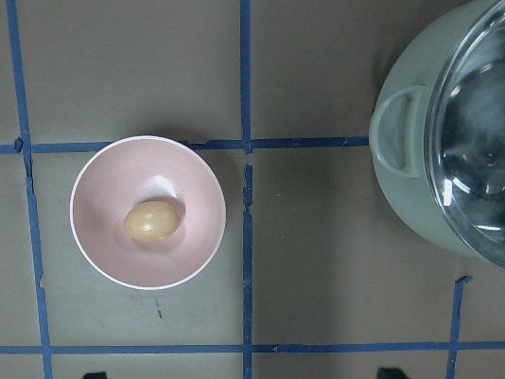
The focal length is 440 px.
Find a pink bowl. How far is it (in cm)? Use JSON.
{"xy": [140, 169], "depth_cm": 46.4}
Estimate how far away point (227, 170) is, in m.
0.473
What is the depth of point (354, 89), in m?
0.452
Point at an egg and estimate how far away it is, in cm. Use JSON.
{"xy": [152, 219], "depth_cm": 44.6}
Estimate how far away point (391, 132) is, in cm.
38.0
